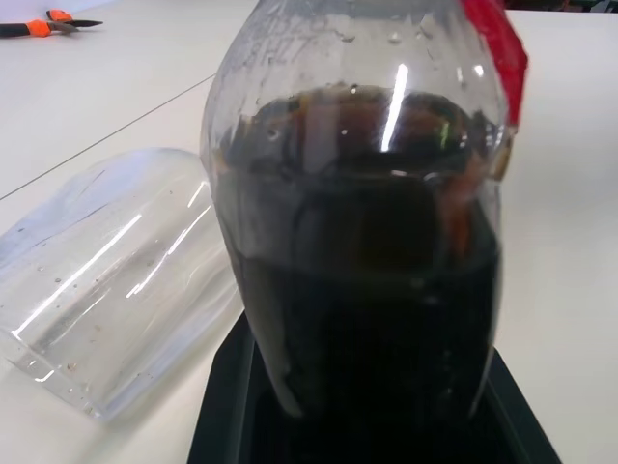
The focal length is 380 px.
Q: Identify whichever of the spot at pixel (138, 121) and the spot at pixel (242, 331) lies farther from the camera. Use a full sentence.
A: Checking the spot at pixel (138, 121) against the spot at pixel (242, 331), the farther from the camera turns out to be the spot at pixel (138, 121).
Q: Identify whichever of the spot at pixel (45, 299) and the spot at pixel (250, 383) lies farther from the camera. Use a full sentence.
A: Checking the spot at pixel (45, 299) against the spot at pixel (250, 383), the farther from the camera turns out to be the spot at pixel (45, 299).
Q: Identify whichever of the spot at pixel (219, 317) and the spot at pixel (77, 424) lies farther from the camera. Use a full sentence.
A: Checking the spot at pixel (219, 317) against the spot at pixel (77, 424), the farther from the camera turns out to be the spot at pixel (219, 317).
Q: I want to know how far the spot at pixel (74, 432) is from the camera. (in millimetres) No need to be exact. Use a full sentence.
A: The camera is separated from the spot at pixel (74, 432) by 122 mm.
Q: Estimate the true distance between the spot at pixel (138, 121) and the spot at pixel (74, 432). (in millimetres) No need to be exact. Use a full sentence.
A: The real-world distance between the spot at pixel (138, 121) and the spot at pixel (74, 432) is approximately 231 mm.
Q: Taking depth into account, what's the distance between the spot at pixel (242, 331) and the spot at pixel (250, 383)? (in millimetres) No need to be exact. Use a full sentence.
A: The distance separating the spot at pixel (242, 331) and the spot at pixel (250, 383) is roughly 12 mm.
